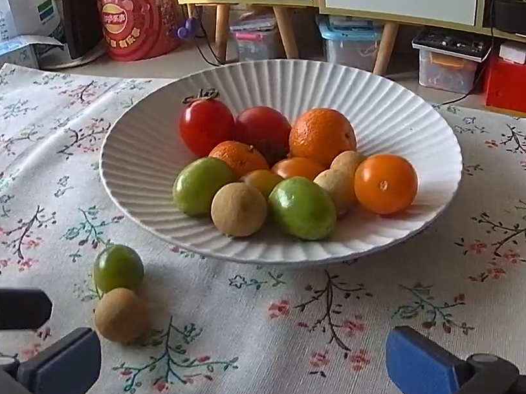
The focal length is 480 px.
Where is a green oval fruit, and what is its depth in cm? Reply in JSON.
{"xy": [118, 265], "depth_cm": 23.5}
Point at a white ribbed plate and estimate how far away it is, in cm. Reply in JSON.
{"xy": [143, 151], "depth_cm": 28.9}
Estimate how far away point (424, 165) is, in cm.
26.3
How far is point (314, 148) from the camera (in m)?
0.272
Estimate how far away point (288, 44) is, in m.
1.196
